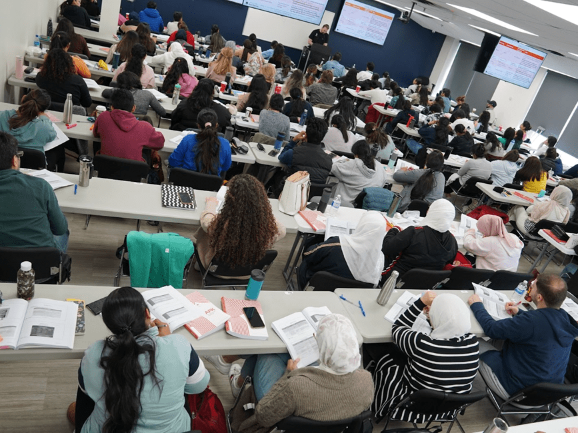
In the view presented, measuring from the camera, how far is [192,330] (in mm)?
2331

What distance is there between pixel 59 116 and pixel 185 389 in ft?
12.0

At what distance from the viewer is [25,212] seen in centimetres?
262

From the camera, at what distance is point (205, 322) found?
94.7 inches

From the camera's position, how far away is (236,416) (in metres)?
2.54

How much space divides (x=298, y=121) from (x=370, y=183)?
8.04ft

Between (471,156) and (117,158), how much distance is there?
7161 millimetres

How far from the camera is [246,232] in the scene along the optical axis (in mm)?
2995

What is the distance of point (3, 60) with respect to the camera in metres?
5.16

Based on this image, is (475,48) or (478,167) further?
(475,48)

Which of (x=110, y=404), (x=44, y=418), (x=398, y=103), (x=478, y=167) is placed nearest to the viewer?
(x=110, y=404)

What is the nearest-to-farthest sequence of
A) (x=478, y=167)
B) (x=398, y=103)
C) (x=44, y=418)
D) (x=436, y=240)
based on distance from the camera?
1. (x=44, y=418)
2. (x=436, y=240)
3. (x=478, y=167)
4. (x=398, y=103)

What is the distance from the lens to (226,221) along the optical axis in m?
2.98

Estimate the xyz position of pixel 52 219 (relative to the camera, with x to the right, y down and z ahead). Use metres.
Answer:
(-1.48, 0.02, 2.77)

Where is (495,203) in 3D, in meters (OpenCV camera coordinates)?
(3.40, -0.21, 7.20)

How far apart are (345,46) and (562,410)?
14.9 meters

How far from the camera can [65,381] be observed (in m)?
2.74

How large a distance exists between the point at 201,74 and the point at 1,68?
3.65m

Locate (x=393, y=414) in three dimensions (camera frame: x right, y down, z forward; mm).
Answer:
(649, 1237, 2736)

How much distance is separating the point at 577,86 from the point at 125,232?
47.5 feet

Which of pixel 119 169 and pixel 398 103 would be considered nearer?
pixel 119 169

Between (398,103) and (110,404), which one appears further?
(398,103)

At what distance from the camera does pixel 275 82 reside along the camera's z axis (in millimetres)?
8823
